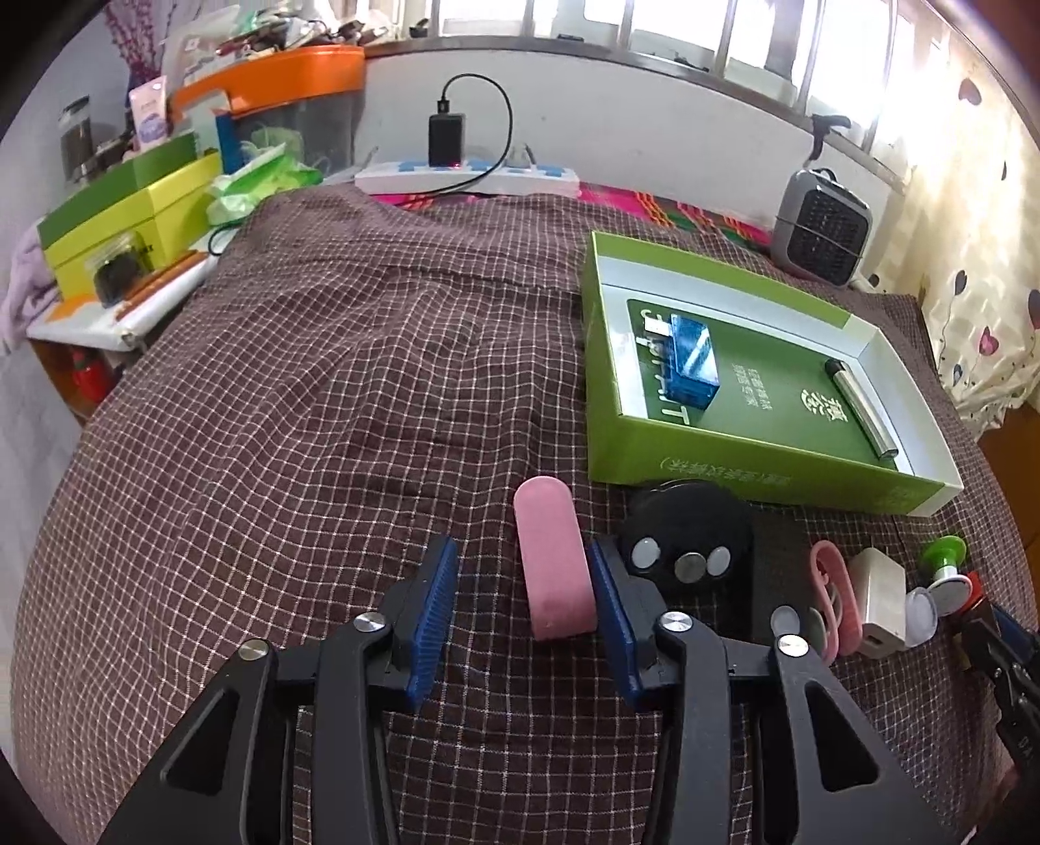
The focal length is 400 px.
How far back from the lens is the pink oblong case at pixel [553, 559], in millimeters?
About 106 millimeters
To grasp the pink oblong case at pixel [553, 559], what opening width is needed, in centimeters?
About 1.7 centimeters
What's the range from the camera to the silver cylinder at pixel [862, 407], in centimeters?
About 18.1 centimeters
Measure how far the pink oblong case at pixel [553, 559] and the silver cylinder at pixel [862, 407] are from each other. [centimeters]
About 22.5 centimeters
